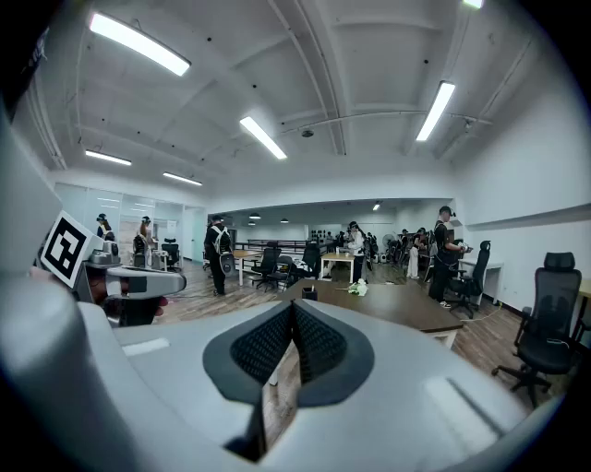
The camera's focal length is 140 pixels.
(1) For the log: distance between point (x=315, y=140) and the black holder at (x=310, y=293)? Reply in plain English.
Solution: It's about 3.55 meters.
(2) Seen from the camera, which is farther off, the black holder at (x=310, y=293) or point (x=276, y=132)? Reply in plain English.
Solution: Point (x=276, y=132) is the farther one.
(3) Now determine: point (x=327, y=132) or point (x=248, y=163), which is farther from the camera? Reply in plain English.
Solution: Probably point (x=248, y=163).
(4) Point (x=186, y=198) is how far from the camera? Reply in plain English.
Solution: Roughly 4.43 meters.
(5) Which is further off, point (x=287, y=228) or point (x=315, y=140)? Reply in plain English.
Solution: Point (x=287, y=228) is further.
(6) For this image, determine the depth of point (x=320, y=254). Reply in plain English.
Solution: I'd say 3.65 meters.
